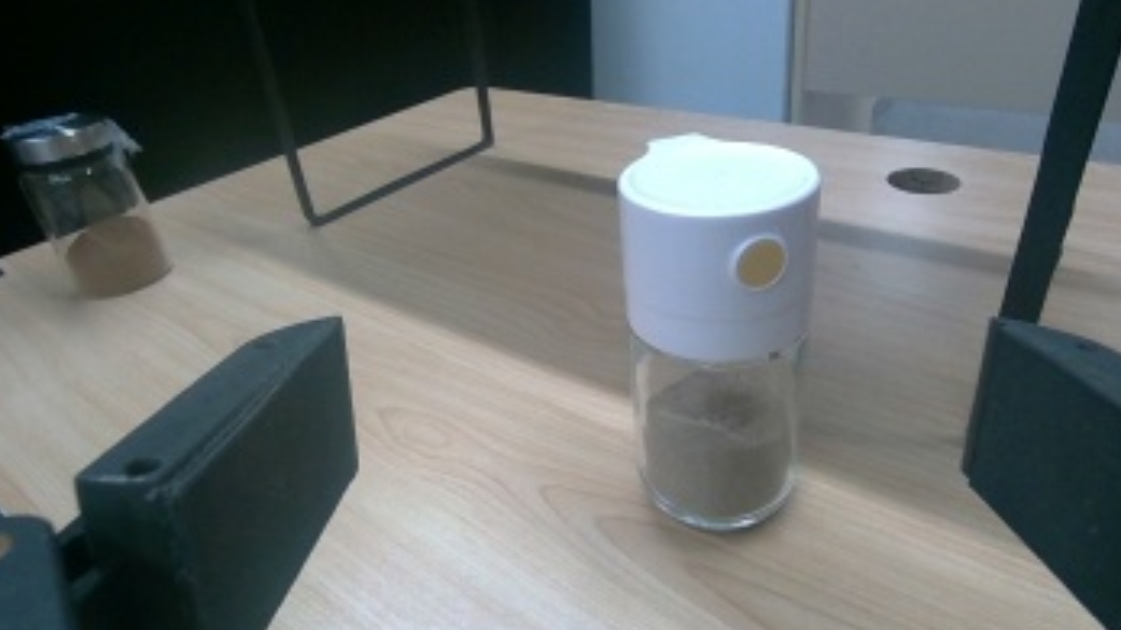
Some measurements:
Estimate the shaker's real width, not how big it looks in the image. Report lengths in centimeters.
Approx. 5.7 cm
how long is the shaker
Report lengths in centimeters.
Approx. 14.6 cm
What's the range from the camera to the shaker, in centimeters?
Approx. 22.3 cm
